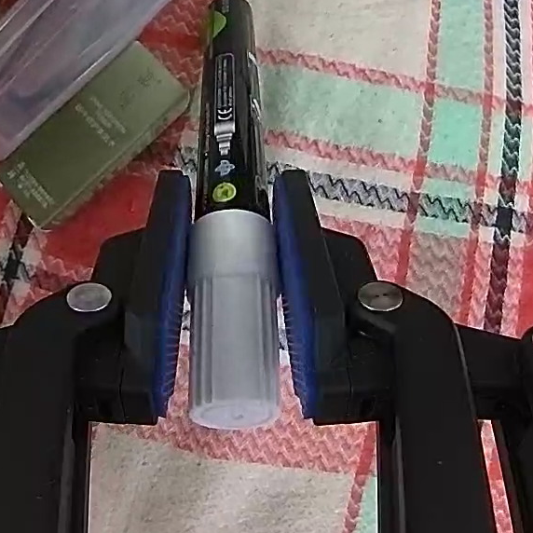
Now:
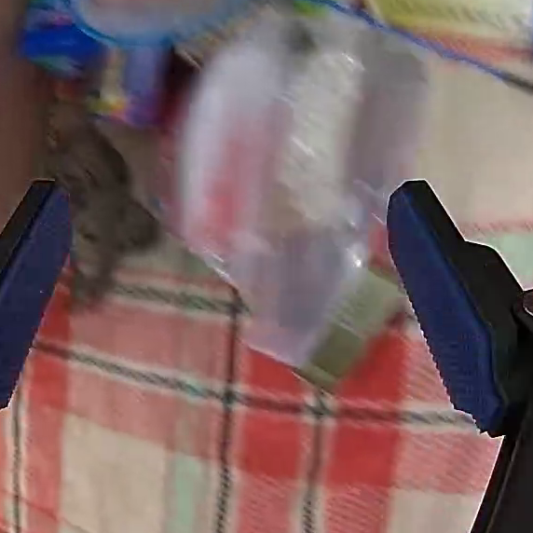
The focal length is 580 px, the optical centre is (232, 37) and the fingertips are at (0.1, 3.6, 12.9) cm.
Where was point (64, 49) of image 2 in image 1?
out of view
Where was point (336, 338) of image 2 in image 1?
[75, 123]
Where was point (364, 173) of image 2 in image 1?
out of view
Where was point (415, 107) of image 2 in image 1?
out of view
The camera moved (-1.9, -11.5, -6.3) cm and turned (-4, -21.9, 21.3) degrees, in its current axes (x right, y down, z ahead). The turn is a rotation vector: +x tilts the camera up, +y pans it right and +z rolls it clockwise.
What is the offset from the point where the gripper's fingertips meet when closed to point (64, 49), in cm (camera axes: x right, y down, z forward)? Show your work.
In image 1: out of view, so can't triangulate
Depth by eye: about 33.3 cm
Right of the camera: about -9.9 cm
Down from the camera: about 0.7 cm
Offset = (right, down, depth) - fingertips = (-9.9, 0.7, 33.3) - (0.1, 3.6, 12.9) = (-10.0, -2.9, 20.4) cm
Would the fingertips close on that exact spot? no
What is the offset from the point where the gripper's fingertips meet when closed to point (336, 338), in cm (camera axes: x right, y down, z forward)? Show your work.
In image 1: (75, 123)
Lens distortion: too large to triangulate
Depth by eye: about 23.0 cm
Right of the camera: about 4.6 cm
Down from the camera: about 13.4 cm
Offset = (right, down, depth) - fingertips = (4.6, 13.4, 23.0) - (0.1, 3.6, 12.9) = (4.5, 9.8, 10.1) cm
Would the fingertips close on that exact spot? no
